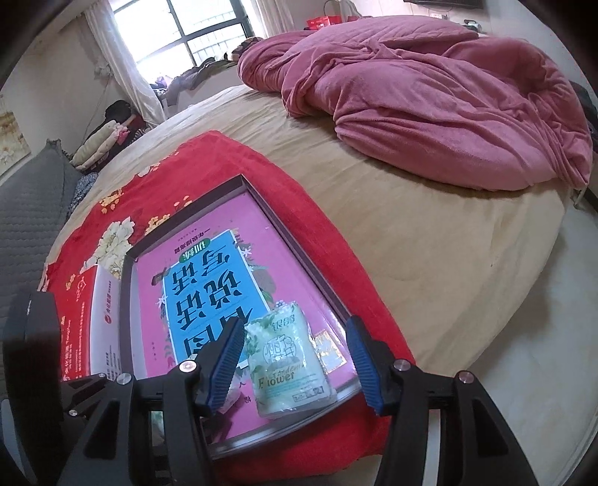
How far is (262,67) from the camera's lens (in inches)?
25.54

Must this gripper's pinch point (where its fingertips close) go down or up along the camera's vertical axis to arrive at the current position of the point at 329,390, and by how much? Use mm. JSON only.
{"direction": "down", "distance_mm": 47}

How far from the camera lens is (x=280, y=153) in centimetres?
39.5

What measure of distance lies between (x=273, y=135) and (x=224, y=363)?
0.508 meters

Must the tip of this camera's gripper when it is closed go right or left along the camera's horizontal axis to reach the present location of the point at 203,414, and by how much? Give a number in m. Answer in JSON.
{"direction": "left", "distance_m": 0.034}

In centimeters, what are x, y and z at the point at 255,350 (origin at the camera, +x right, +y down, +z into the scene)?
(-3.0, 6.4, 15.6)

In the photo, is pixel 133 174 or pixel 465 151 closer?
pixel 465 151

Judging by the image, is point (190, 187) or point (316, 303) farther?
point (190, 187)

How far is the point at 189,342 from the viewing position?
0.206 m

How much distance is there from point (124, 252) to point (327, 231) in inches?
15.15

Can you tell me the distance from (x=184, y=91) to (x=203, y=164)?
256.9 centimetres

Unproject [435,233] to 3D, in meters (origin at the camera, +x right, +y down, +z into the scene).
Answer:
(0.150, -0.030, 0.213)

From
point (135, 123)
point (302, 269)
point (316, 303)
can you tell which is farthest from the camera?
point (135, 123)

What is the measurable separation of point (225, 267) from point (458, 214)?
28.1 centimetres

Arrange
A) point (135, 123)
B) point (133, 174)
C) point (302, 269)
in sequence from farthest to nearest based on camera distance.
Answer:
point (135, 123) → point (133, 174) → point (302, 269)

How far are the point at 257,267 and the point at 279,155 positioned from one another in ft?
0.833

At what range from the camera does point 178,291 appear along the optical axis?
249 millimetres

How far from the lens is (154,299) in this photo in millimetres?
254

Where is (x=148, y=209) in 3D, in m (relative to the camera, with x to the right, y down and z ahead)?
(-0.323, -0.112, 0.415)

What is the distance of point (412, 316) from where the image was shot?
17.6cm

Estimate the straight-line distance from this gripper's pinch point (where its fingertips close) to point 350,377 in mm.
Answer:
68

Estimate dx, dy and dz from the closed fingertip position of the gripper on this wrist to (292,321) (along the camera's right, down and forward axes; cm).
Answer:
(-0.4, 0.7, 3.3)

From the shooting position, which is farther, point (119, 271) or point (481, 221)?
point (119, 271)

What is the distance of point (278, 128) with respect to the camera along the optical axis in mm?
493

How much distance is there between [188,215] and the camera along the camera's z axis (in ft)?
1.016

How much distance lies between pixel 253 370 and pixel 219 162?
1.375 feet

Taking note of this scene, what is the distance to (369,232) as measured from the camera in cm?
23.4
